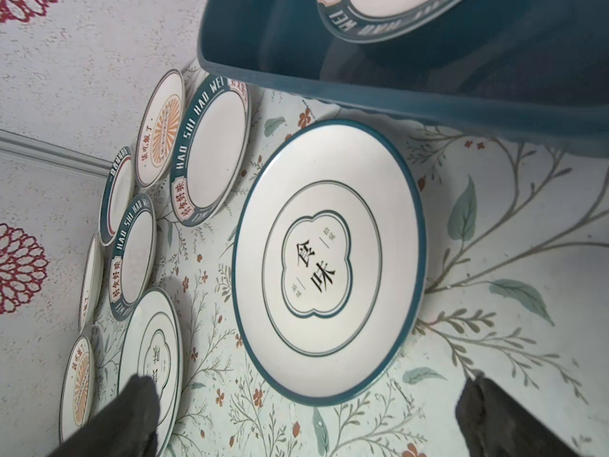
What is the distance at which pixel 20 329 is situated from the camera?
0.630 meters

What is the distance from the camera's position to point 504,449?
0.079 meters

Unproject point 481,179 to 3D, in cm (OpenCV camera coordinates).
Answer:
(9.4, -2.5, 16.3)

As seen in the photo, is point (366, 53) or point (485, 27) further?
point (366, 53)

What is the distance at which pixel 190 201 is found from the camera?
39.9 centimetres

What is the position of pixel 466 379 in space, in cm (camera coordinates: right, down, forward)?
(8.0, 6.9, 15.6)

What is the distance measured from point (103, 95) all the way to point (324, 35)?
0.524 m

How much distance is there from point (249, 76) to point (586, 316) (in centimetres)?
21.4

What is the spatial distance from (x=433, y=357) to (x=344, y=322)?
0.192 ft

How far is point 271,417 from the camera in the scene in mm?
251

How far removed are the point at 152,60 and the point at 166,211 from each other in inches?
10.24

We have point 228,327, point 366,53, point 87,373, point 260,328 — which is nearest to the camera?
point 366,53

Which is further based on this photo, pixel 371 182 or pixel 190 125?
pixel 190 125

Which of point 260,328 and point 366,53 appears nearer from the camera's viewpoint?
point 366,53

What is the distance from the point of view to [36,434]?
0.608 meters

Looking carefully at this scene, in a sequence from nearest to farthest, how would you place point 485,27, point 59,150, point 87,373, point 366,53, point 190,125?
point 485,27
point 366,53
point 190,125
point 87,373
point 59,150

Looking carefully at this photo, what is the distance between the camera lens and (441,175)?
0.590 ft

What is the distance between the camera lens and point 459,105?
4.03 inches

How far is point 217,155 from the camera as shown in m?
0.376

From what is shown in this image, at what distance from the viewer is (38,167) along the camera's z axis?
717 millimetres

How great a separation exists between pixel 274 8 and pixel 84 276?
679 millimetres

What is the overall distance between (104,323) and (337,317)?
1.783 feet

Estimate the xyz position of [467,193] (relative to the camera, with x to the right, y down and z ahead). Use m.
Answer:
(0.088, -0.018, 0.167)
